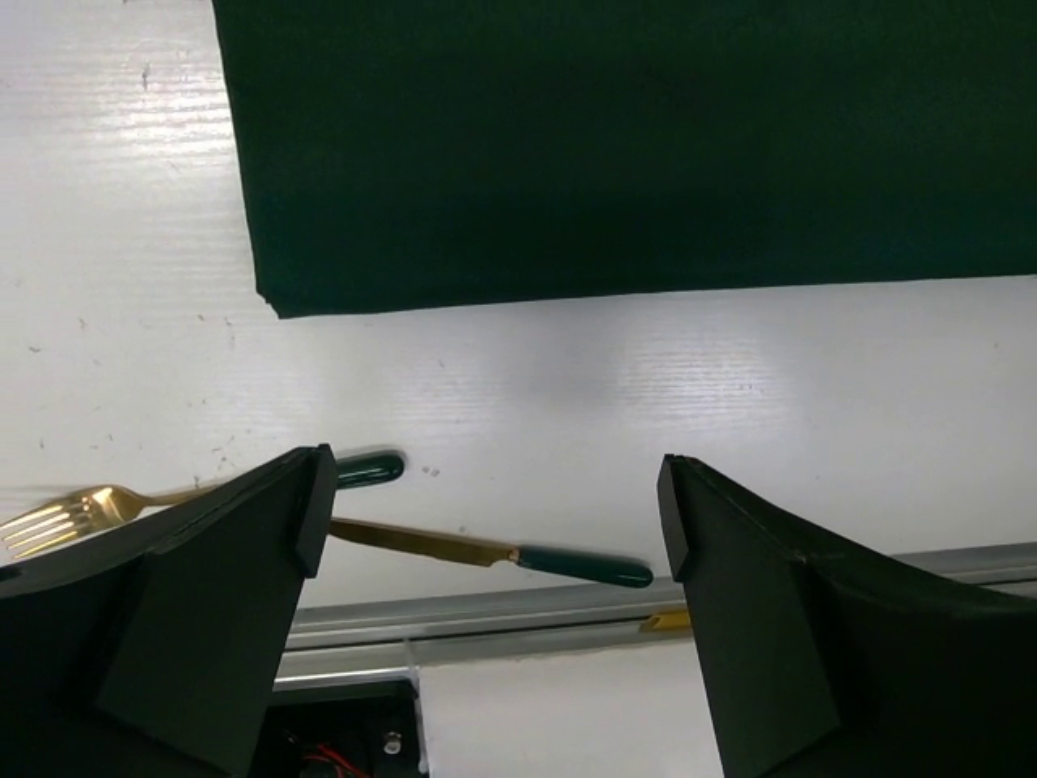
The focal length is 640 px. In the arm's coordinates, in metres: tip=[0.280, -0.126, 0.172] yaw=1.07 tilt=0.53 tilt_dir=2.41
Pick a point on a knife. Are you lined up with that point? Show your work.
Knife: at (618, 571)
Going straight down, the gripper lands at: (463, 309)
Gap right in the picture ~ 0.083 m
Gap up in the picture ~ -0.154 m
Picture right, in the arm's axes = (cos(yaw), sin(yaw)) = (cos(1.07), sin(1.07)) = (0.480, 0.877)
Picture up, in the arm's axes = (-sin(yaw), cos(yaw)) = (-0.877, 0.480)
Move = gap right * picture right + gap up * picture up = 0.083 * (0.480, 0.877) + (-0.154) * (-0.877, 0.480) = (0.175, -0.001) m
Goal = tip + move = (0.280, -0.126) + (0.175, -0.001) = (0.455, -0.127) m
Length of the move = sqrt(0.175**2 + (-0.001)**2) = 0.175 m
Lined up (within 0.02 m)? 0.175 >= 0.02, so no
